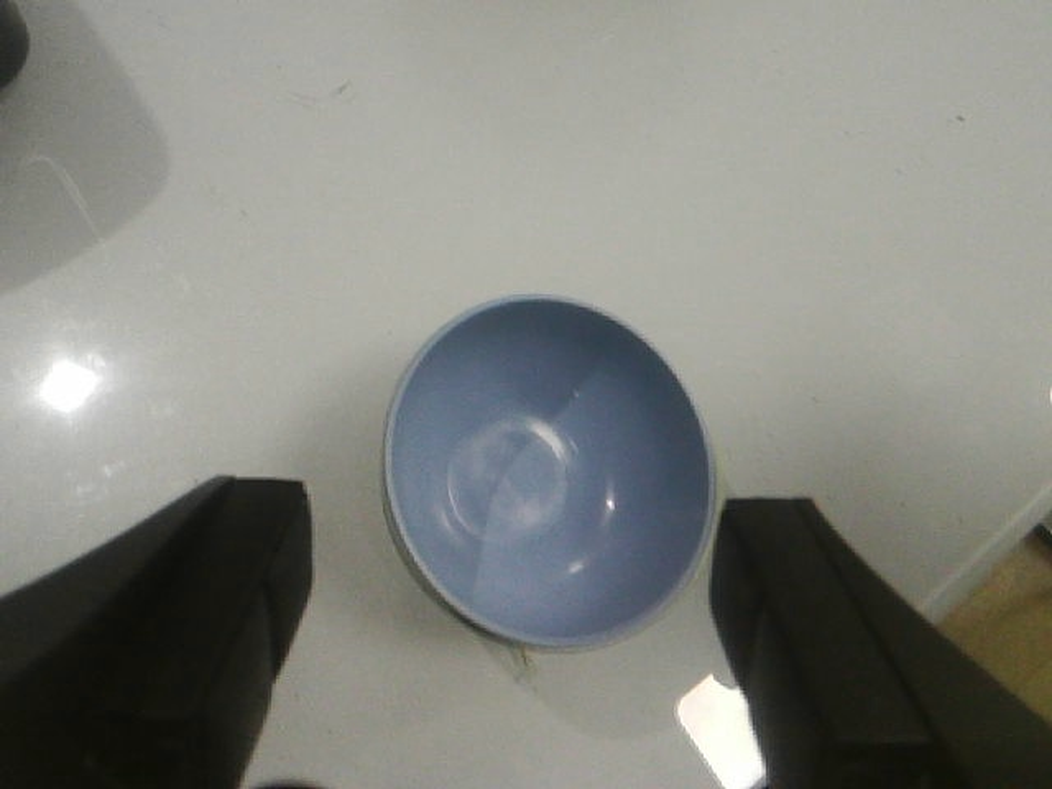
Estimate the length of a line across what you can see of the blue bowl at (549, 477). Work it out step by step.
True size ~ 13.0 cm
Edges: (385, 472), (712, 472)
Size in the image = 712 - 385 = 327 px
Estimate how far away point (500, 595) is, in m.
0.333
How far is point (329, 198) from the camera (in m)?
0.411
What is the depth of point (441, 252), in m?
0.408
